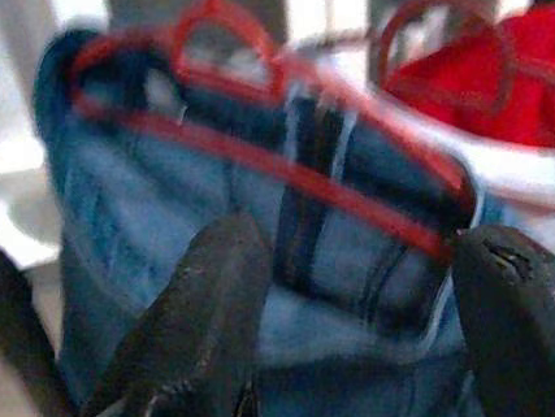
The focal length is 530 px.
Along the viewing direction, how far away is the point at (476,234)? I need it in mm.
88
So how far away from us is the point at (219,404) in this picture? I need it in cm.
6.5
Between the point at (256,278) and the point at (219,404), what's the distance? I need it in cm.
2.5
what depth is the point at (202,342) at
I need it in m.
0.066
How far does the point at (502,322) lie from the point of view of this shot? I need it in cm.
7.4
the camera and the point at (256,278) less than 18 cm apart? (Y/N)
Y.
